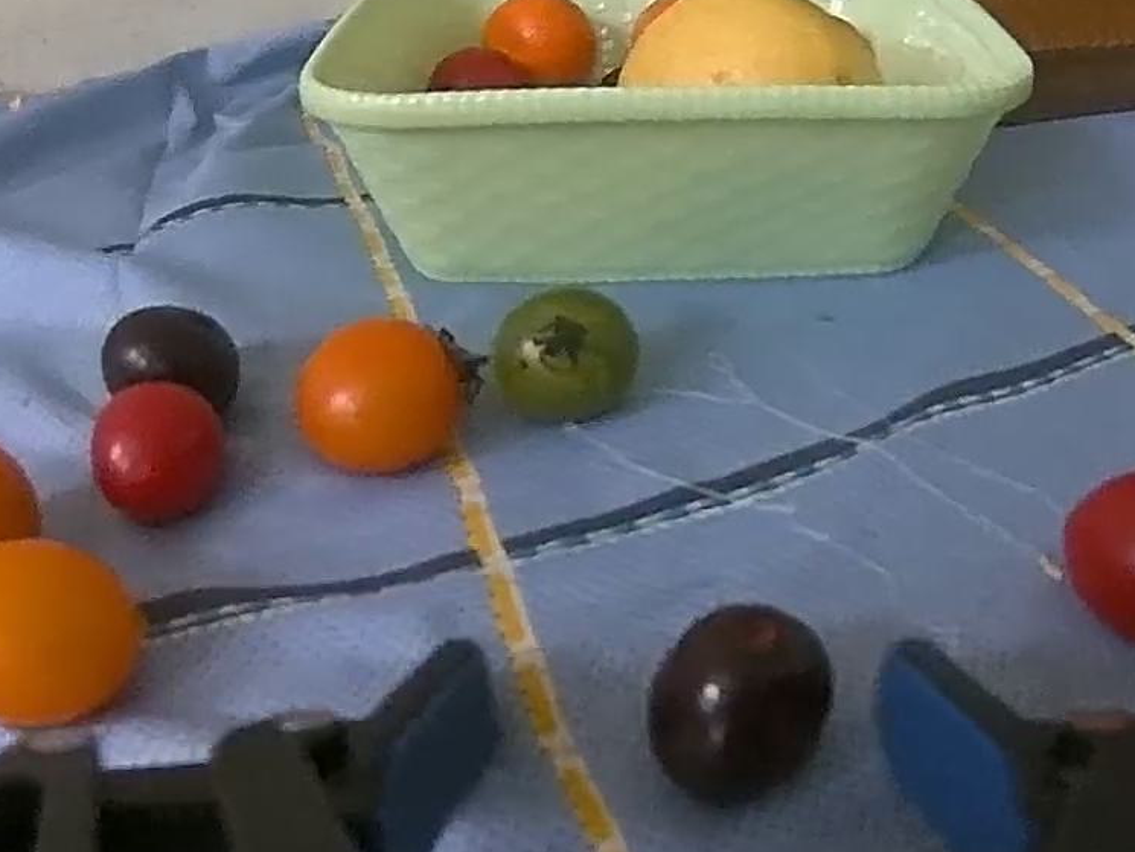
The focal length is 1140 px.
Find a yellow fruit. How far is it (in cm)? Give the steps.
Position in the image: (730, 32)
Edges: (646, 31), (856, 29)
Span in the image = sqrt((856 - 646)**2 + (31 - 29)**2) = 210 px
Real span ~ 5.0 cm
Depth = focal length * real span / span in the image = 1140 * 5.0 / 210 = 27.1 cm
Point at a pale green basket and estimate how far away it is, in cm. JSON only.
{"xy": [594, 183], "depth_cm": 24.5}
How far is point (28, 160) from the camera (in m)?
0.33
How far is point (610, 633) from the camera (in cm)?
17.5
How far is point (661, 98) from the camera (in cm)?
22.6
